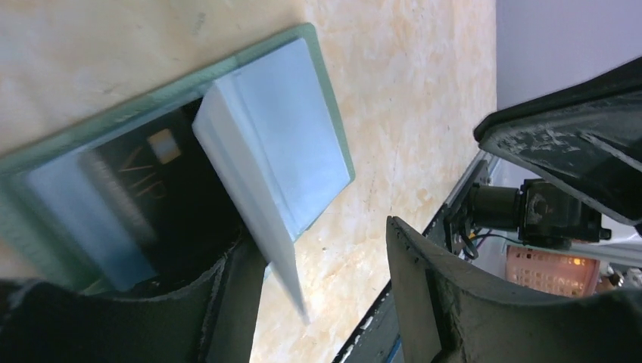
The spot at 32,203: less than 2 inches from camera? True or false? False.
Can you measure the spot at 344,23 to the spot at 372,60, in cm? 4.0 centimetres.
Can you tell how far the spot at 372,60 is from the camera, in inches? 9.7 inches.
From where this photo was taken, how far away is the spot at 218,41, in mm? 143 millimetres.
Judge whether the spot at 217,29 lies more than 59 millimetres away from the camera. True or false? True.
